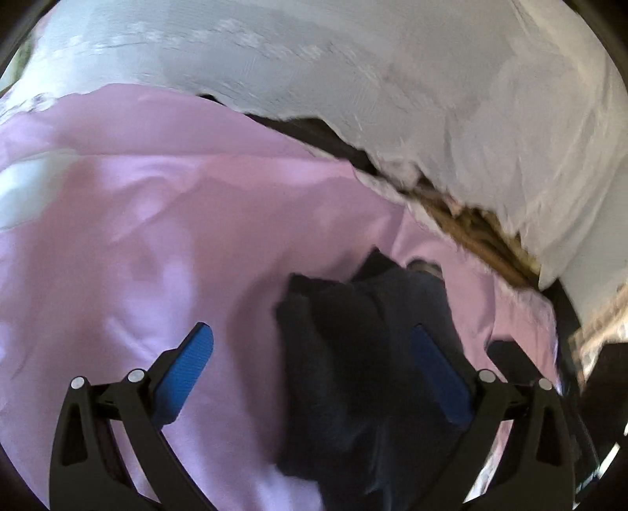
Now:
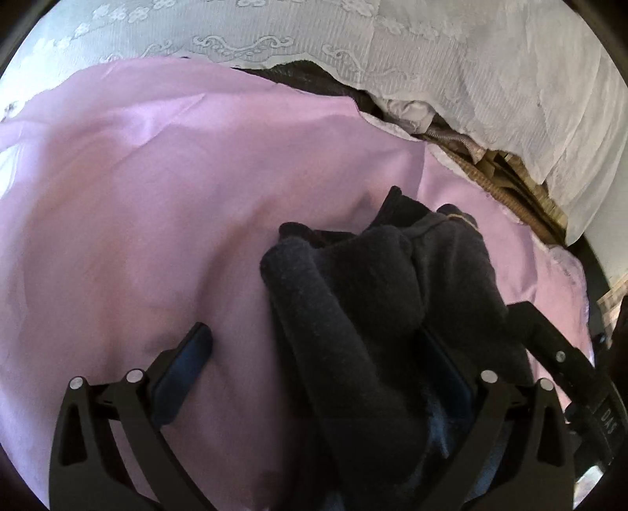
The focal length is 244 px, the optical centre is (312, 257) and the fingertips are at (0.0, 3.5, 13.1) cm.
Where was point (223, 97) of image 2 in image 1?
[248, 157]
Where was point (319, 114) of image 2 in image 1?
[322, 177]
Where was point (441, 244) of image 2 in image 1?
[405, 293]
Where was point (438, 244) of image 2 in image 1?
[402, 293]
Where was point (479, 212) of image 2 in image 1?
[445, 264]
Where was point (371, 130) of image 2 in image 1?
[364, 192]
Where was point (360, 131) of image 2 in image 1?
[354, 194]
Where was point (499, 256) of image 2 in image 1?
[458, 302]
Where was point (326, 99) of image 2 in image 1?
[329, 162]
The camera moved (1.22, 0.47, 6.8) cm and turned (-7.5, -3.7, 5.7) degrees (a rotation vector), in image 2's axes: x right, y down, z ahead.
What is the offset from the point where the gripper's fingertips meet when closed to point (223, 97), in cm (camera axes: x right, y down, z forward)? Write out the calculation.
In image 1: (248, 157)
Lens distortion: too large to triangulate
Estimated depth ≈ 18.0 cm
Right of the camera ≈ -8.3 cm
Down from the camera ≈ -14.9 cm
From the fingertips = (right, down, depth) - fingertips = (-8.3, -14.9, 18.0) - (0.0, 3.5, 13.1) = (-8.3, -18.4, 4.9) cm
Is that point where the fingertips would close? no
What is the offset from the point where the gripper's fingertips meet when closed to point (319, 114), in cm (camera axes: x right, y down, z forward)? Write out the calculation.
In image 1: (322, 177)
Lens distortion: too large to triangulate
Estimated depth ≈ 24.1 cm
Right of the camera ≈ 0.8 cm
Down from the camera ≈ -16.2 cm
From the fingertips = (right, down, depth) - fingertips = (0.8, -16.2, 24.1) - (0.0, 3.5, 13.1) = (0.8, -19.7, 11.0) cm
Is that point where the fingertips would close? no
